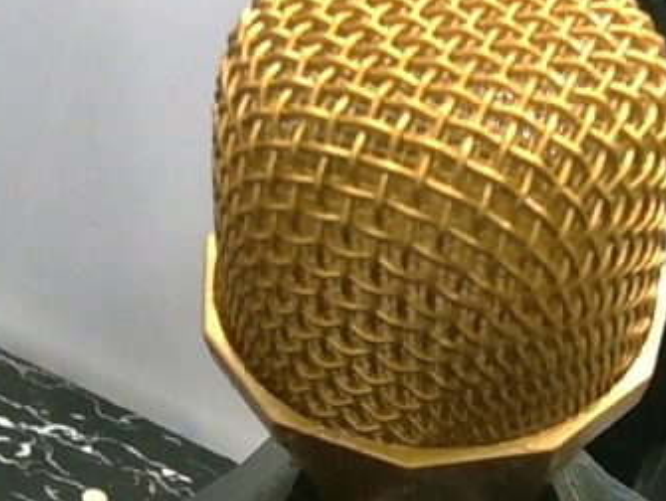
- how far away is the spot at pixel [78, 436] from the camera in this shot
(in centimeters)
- 70.4 cm.
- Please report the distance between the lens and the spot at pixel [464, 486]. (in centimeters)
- 7.3 cm.
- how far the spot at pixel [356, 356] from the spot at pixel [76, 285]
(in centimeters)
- 72.7 cm.
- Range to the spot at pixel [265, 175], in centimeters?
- 6.3 cm.
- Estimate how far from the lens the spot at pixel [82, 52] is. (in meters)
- 0.670 m.
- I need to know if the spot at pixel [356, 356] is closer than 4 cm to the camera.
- No.
